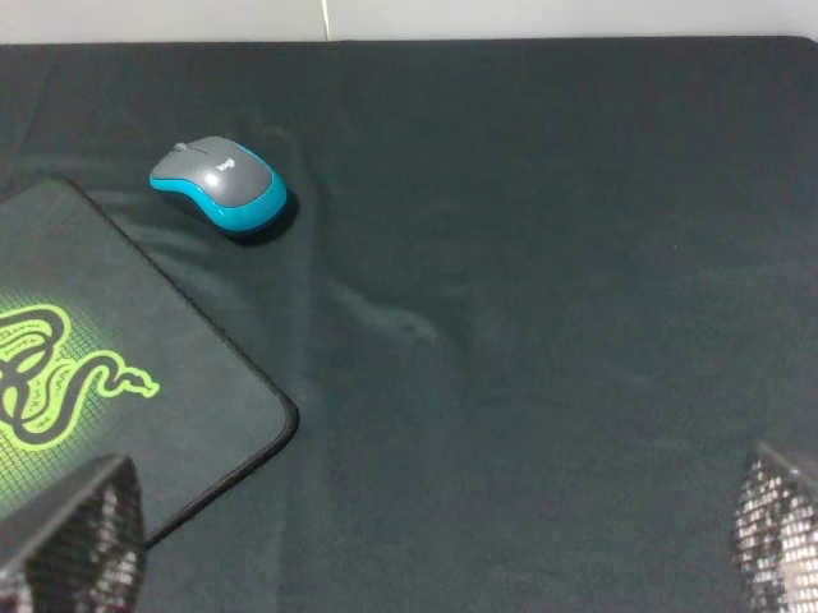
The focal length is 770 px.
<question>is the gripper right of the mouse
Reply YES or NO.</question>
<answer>YES</answer>
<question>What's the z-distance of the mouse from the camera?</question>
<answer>46.4 cm</answer>
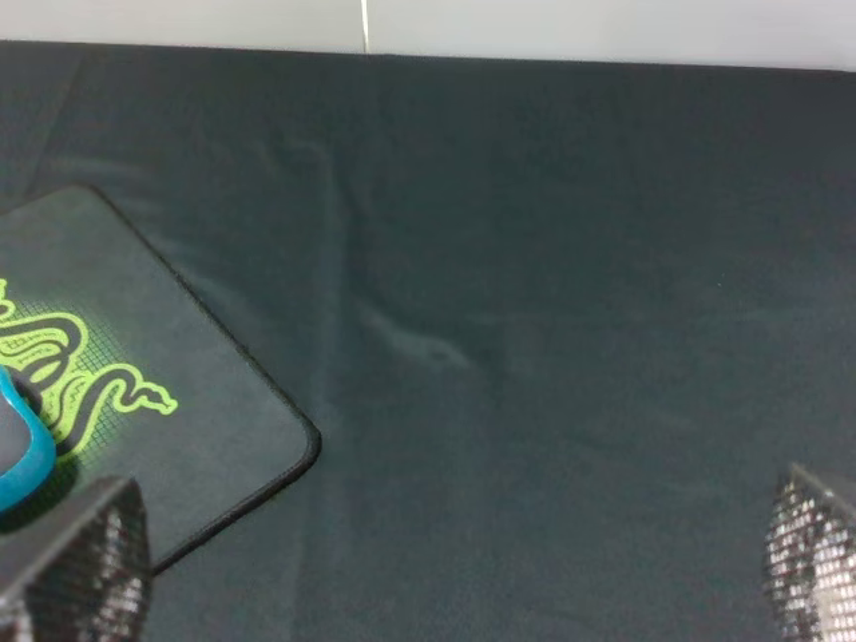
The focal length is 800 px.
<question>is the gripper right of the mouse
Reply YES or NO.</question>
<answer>YES</answer>
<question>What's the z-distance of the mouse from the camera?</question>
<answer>37.4 cm</answer>
